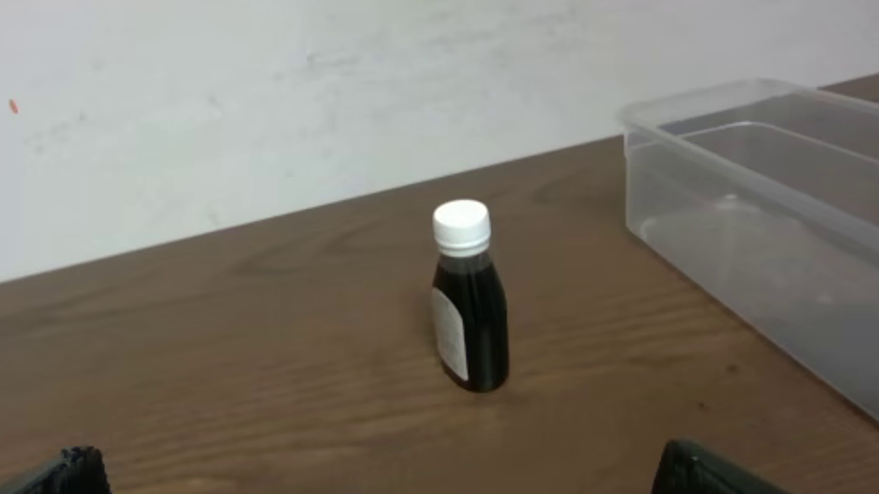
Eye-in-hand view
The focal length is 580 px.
Please find the distance between the container at (720,200) and the gripper's fingertips. Give it in cm. Answer in JSON.
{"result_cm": 34.4}
To grab the bottle at (466,296), do I steer left or right? Answer in JSON.
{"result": "right"}
How far should I advance the hand so its fingertips are level with the bottle at (466,296) in cm? Answer in JSON.
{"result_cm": 20.4}
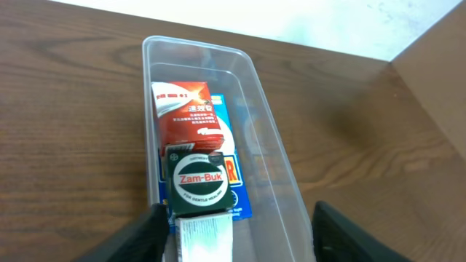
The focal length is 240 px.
Please find the distance between the container at (272,236) and the gripper's fingertips. Give it in cm. Answer in JSON.
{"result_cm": 17.4}
To grab the red-and-white box at (190,132), do I steer left or right? Answer in JSON.
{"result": "left"}
How far should I advance the hand so its fingertips are level with the red-and-white box at (190,132) in cm? Answer in JSON.
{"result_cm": 15.2}
